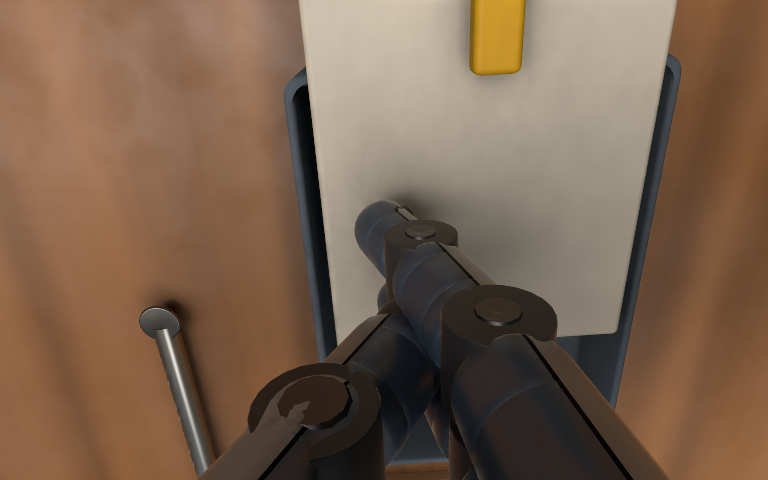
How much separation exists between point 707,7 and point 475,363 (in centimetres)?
16.1

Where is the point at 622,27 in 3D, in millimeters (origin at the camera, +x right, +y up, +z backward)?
(61, 54, -123)

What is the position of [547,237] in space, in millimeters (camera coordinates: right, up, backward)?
(50, 1, -148)

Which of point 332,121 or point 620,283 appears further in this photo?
point 620,283

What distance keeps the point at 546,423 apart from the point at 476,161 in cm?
9.3

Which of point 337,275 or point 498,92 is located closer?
point 498,92

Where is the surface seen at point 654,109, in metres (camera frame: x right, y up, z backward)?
(0.074, 0.036, -0.133)

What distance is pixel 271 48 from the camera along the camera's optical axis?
159mm

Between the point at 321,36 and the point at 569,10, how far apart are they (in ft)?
0.204

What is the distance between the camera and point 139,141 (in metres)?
0.171

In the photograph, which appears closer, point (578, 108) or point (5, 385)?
point (578, 108)

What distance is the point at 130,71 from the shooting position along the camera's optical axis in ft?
0.528

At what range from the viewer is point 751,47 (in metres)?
0.165

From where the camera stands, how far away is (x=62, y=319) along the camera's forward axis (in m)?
0.200

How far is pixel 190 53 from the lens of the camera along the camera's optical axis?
159 millimetres

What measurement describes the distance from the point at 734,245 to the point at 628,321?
6.9 cm

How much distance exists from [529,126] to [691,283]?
0.124 metres

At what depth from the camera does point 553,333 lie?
0.230 feet

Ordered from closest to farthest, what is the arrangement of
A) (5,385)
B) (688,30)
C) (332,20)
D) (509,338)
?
(509,338)
(332,20)
(688,30)
(5,385)

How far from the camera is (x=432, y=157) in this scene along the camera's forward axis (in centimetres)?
13.6

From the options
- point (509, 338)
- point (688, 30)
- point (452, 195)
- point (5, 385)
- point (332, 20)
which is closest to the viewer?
point (509, 338)

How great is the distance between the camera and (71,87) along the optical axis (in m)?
0.162

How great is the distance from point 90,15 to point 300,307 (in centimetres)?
12.4
